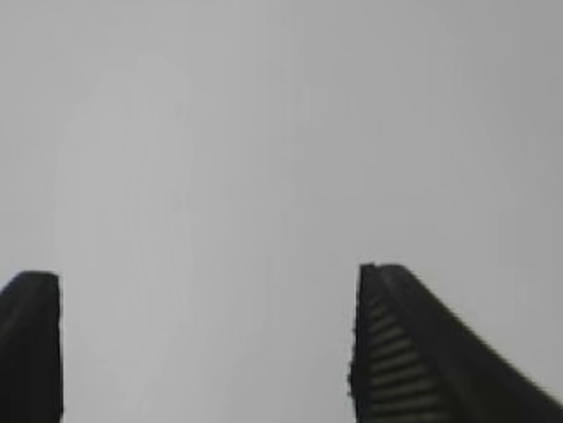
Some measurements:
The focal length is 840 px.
- measured depth of point x=86, y=238 (inches): 15.5
- camera-nearest of point x=175, y=23 and point x=558, y=291: point x=558, y=291
- proximity winner point x=546, y=60 vs point x=290, y=208: point x=290, y=208
- point x=52, y=268 compared to point x=440, y=370, nearer: point x=440, y=370
